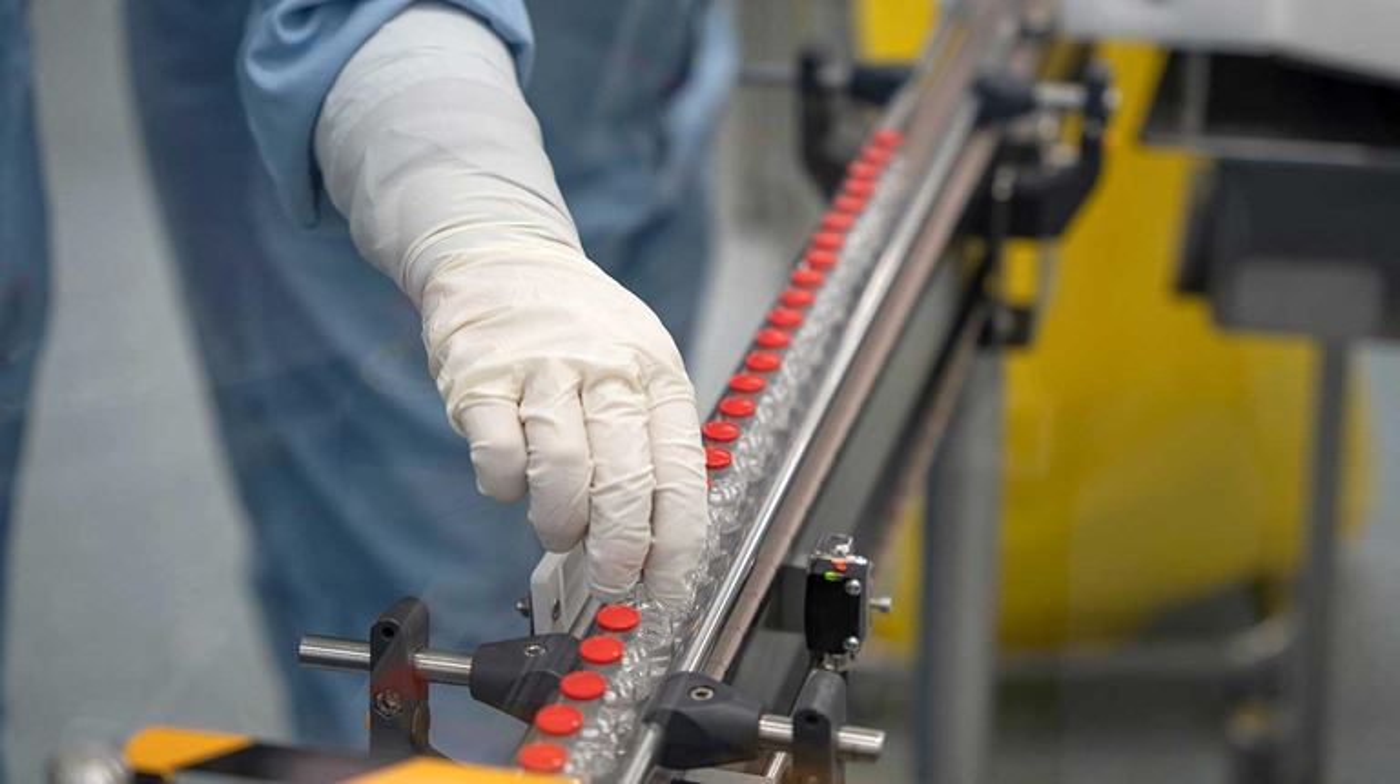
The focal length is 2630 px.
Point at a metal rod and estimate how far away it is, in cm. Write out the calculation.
Location: (361, 659)
Endpoints: (298, 648), (471, 671)
Span in pixels = sqrt((471 - 298)^2 + (671 - 648)^2) = 175 px
Actual span ≈ 6.7 cm
Depth = focal length * actual span / span in pixels = 2630 * 6.7 / 175 = 100.7 cm
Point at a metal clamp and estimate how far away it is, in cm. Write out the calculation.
Location: (422, 668)
Endpoints: (298, 657), (567, 671)
Span in pixels = sqrt((567 - 298)^2 + (671 - 657)^2) = 269 px
Actual span ≈ 10.3 cm
Depth = focal length * actual span / span in pixels = 2630 * 10.3 / 269 = 100.7 cm
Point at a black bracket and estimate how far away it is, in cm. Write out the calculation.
Location: (1038, 174)
Endpoints: (994, 341), (1085, 64)
Span in pixels = sqrt((1085 - 994)^2 + (341 - 64)^2) = 292 px
Actual span ≈ 18.2 cm
Depth = focal length * actual span / span in pixels = 2630 * 18.2 / 292 = 163.9 cm
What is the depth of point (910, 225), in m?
1.44
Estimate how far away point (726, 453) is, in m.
1.14
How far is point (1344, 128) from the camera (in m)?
1.89
